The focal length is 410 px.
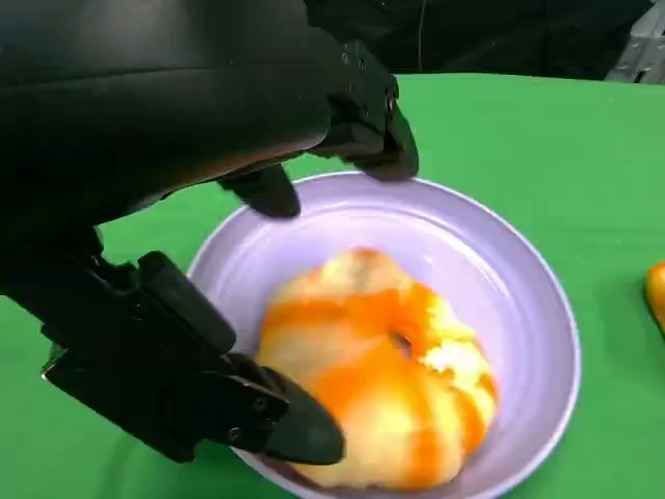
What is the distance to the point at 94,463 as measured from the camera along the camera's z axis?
172 millimetres

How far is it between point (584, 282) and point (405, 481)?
0.571ft

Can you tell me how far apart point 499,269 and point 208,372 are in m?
0.202

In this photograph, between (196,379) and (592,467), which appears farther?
(592,467)

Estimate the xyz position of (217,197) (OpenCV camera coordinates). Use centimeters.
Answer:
(-8.7, -3.9, 29.6)

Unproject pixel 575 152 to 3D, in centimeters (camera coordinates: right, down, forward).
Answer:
(20.5, -8.6, 35.1)

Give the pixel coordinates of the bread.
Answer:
(380, 378)

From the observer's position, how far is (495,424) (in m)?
0.184

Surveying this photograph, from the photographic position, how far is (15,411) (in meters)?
0.186

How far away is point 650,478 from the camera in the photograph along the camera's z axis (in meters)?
0.173

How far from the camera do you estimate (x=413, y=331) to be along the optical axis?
0.196 meters

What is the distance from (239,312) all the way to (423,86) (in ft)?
1.081

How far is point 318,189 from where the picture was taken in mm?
278

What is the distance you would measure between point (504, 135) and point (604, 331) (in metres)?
0.207

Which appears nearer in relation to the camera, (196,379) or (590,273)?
(196,379)

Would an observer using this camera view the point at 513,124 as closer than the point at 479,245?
No

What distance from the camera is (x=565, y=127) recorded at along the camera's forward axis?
380 mm

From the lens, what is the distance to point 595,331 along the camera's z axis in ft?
0.734
